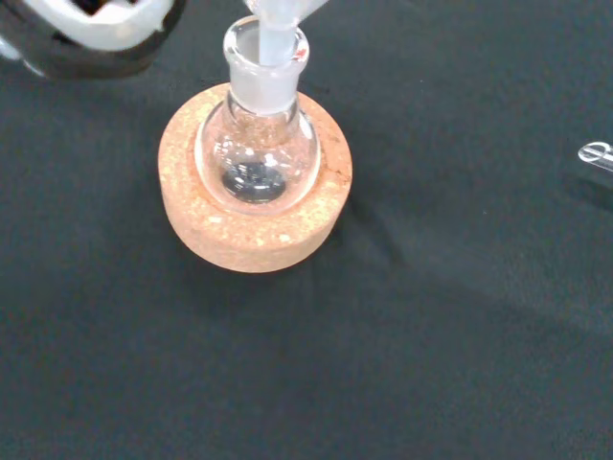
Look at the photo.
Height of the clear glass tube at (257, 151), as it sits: 9.1 centimeters.
